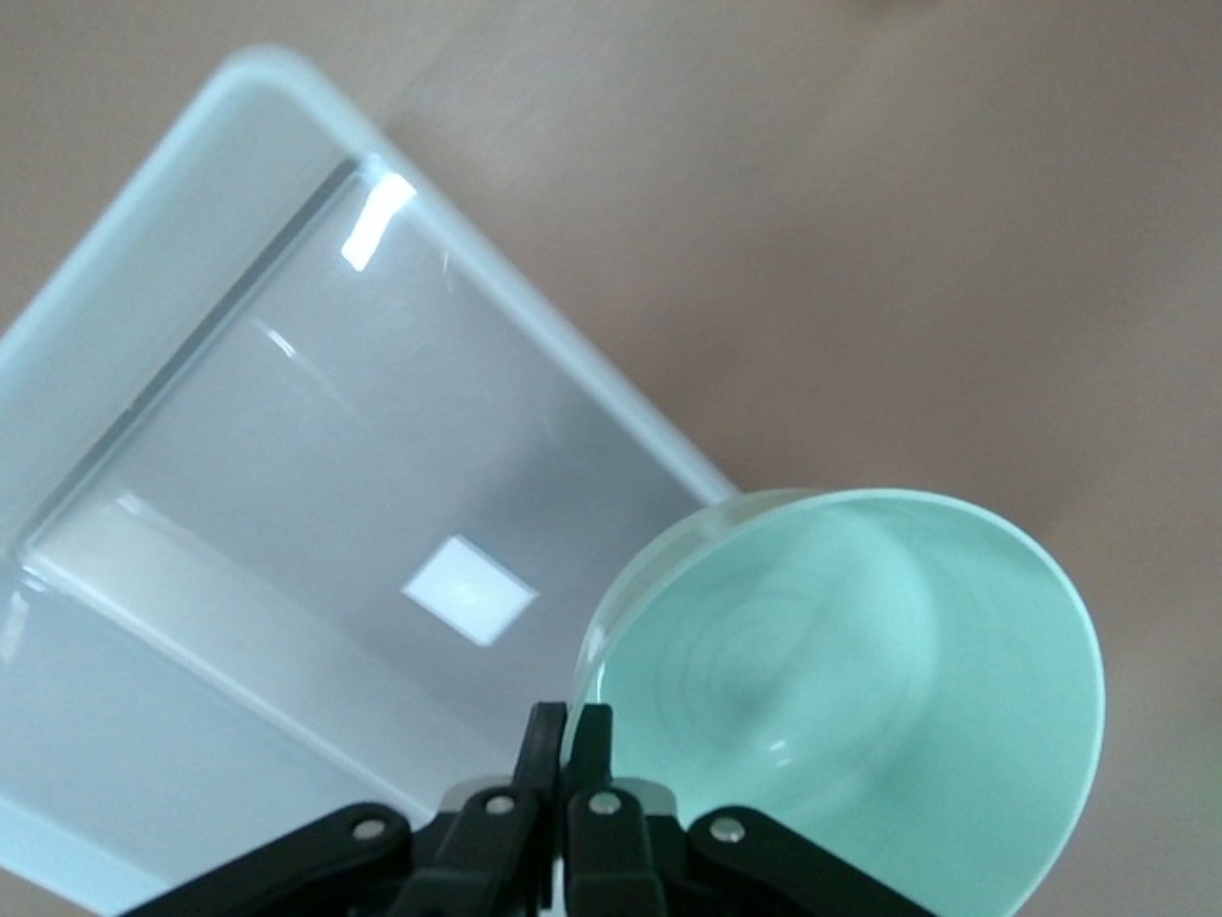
What's the camera's distance to the small white label located at (x=461, y=583), in centimeters?
Answer:
That's 32.4 cm.
Width of the small white label located at (x=461, y=583) please. [centimeters]
Answer:
Just about 4.6 cm.
